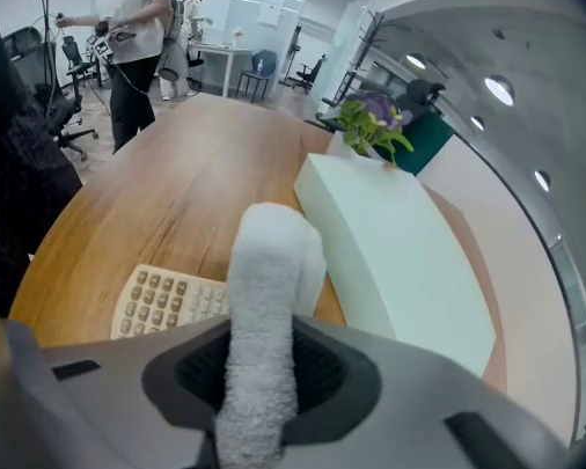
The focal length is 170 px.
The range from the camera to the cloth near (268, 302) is 91 millimeters.
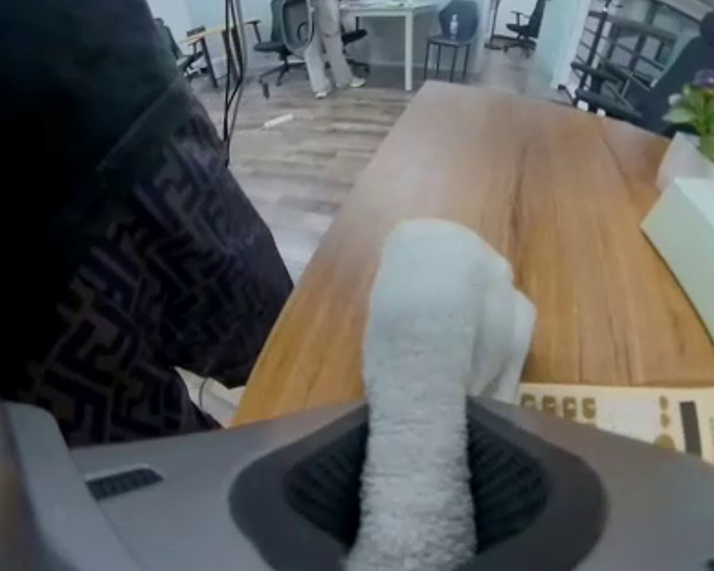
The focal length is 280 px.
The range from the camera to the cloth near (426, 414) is 89 millimeters.
